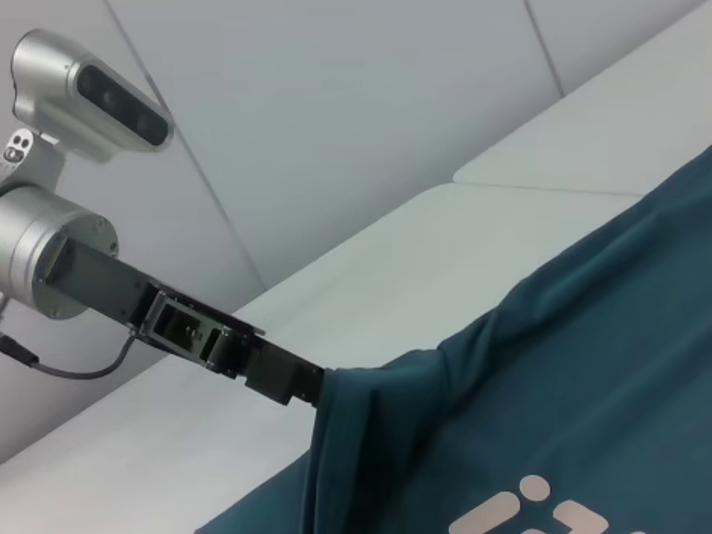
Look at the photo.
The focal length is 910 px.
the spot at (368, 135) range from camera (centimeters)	95.5
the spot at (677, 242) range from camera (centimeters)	59.5
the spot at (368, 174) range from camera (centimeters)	96.3
